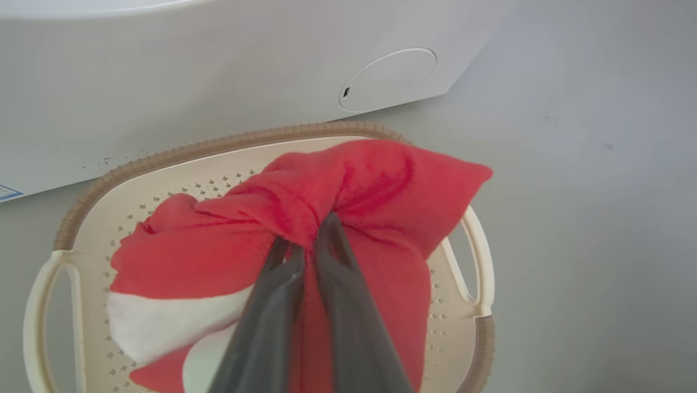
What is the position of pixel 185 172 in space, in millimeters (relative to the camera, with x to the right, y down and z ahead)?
(-135, -20, 259)

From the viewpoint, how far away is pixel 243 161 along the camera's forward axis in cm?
27.2

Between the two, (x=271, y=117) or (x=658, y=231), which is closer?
(x=271, y=117)

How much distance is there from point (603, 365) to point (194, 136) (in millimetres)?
552

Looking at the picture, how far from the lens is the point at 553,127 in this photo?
506 mm

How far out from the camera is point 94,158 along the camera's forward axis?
311 millimetres

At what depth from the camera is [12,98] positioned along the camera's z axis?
0.678 feet

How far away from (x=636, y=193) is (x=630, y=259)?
0.102m

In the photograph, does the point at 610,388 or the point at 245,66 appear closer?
the point at 245,66

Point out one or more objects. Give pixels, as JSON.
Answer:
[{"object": "basket", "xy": [194, 150]}, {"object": "red garment", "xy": [374, 189]}]

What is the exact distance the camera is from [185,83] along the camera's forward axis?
25.9 cm

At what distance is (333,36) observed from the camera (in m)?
0.272

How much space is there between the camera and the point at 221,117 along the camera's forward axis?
0.322 metres

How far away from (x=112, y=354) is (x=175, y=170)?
15.1cm

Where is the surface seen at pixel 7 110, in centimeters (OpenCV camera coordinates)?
(-25.5, -6.5, 21.5)

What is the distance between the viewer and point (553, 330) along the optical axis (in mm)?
412

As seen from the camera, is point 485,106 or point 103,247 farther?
point 485,106

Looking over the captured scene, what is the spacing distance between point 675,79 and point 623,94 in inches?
5.08
